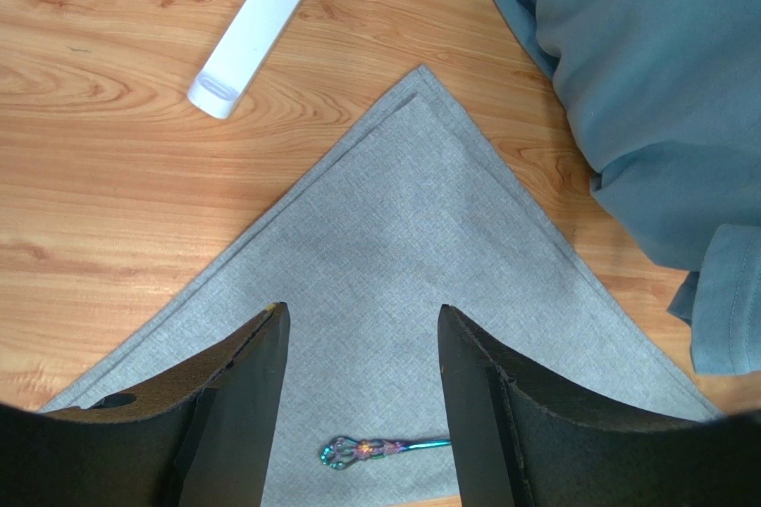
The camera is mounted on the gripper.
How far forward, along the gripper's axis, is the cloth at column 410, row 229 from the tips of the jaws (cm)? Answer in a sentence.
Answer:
The approach depth from the fingertips to the cloth at column 410, row 229 is about 17.3 cm.
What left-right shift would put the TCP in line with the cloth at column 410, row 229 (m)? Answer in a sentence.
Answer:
The arm's lateral step to align the jaws with the cloth at column 410, row 229 is 0.036 m right.
